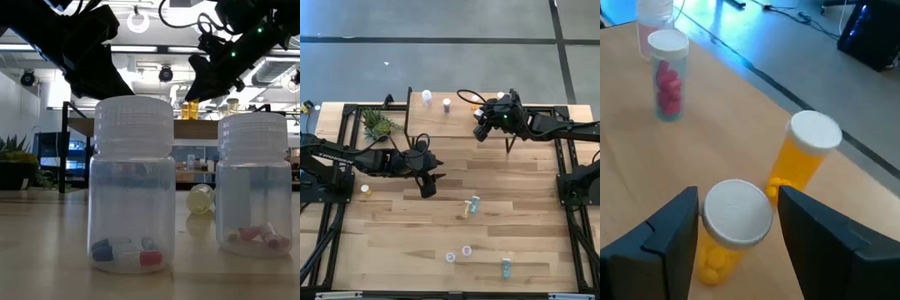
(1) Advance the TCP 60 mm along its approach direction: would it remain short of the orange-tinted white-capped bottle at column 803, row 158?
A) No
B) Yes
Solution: A
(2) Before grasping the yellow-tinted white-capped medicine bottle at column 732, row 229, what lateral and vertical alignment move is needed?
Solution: 5 mm left, 3 mm down
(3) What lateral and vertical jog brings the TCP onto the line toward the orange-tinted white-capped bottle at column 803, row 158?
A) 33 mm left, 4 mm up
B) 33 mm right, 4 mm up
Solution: B
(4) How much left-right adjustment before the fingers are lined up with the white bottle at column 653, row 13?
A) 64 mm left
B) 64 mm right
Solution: A
